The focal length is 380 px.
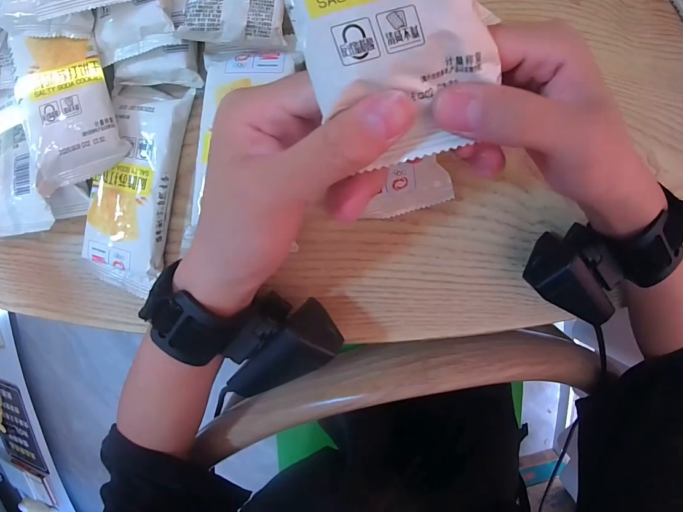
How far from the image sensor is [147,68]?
18.7cm

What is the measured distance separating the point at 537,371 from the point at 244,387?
0.650ft

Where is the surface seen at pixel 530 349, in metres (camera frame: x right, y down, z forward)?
(0.137, 0.072, 0.245)

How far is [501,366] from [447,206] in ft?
0.383

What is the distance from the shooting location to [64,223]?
0.221m

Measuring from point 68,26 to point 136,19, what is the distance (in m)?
0.043

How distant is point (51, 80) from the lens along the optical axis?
0.485ft

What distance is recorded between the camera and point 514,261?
0.716ft

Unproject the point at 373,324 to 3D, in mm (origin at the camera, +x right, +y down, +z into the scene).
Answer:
(20, 42, 226)

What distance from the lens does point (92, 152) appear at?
0.171m

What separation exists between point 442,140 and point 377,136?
2.5 centimetres

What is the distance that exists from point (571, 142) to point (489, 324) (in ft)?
0.486

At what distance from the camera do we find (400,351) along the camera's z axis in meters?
0.257

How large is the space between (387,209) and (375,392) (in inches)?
4.66

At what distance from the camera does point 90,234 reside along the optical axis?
7.99 inches

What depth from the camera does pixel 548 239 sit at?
190mm

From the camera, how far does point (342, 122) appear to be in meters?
0.109

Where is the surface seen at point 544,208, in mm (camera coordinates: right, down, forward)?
(128, -25, 213)
